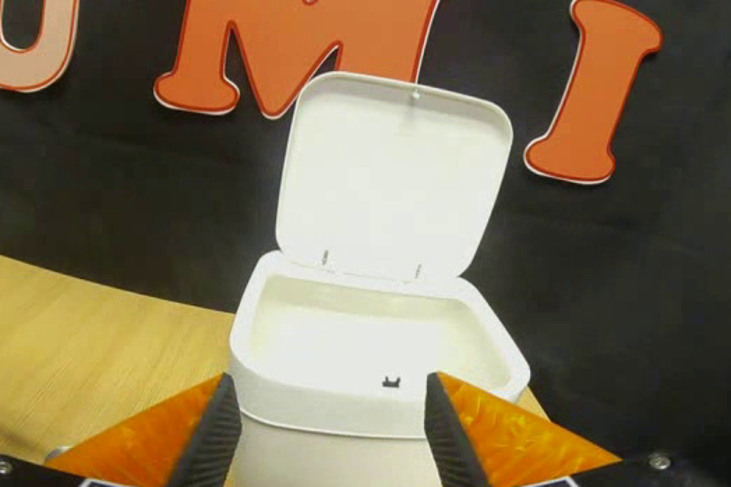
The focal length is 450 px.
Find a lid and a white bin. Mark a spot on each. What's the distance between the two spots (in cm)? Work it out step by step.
Lid: at (396, 141), depth ≈ 36.3 cm
White bin: at (364, 316), depth ≈ 41.7 cm
Offset in the image plane ≈ 18.4 cm
Depth offset = 41.7 − 36.3 = 5.4 cm
Straight-line distance = √(offset in the image plane² + depth offset²) = √(18.4² + 5.4²) = 19.2 cm
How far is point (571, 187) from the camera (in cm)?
56.4
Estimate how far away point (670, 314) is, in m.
0.645
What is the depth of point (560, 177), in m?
0.559
